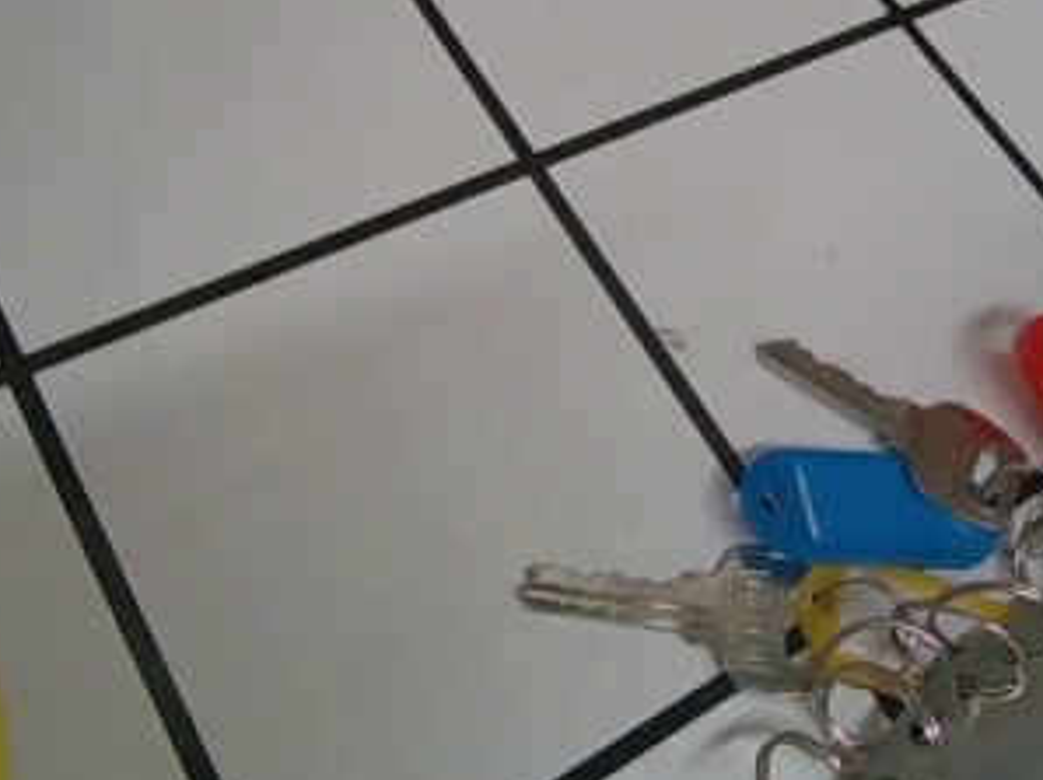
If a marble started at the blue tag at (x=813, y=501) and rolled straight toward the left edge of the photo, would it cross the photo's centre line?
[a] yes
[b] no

a

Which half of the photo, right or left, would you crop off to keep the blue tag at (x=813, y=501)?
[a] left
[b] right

a

